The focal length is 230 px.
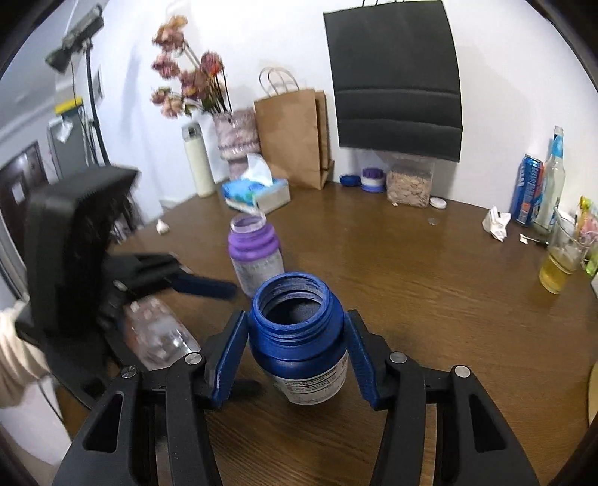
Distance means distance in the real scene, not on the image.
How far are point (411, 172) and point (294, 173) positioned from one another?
302mm

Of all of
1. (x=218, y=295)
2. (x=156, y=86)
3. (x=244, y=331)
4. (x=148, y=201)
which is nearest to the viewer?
(x=244, y=331)

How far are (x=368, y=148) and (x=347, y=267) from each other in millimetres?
252

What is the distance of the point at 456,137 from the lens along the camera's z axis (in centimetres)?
28.1

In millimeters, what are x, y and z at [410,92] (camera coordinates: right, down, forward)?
(199, -279, 287)

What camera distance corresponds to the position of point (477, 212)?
1.315 feet

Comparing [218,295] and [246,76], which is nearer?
[218,295]

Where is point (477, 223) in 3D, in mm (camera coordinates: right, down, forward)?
(381, -64, 365)

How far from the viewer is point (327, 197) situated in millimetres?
522

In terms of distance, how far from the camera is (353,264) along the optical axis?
0.321 metres

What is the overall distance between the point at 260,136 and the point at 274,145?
6.3cm

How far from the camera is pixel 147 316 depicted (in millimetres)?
196

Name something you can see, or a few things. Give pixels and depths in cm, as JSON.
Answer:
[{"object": "wooden table", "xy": [430, 299], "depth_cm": 24.6}, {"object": "blue-necked cup", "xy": [299, 351], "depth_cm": 10.4}]

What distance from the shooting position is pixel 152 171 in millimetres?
1139

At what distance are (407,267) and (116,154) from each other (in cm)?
210.5

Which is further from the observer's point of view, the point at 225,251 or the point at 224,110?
the point at 224,110

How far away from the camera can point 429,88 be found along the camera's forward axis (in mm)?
261

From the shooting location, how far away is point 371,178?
51.2 cm
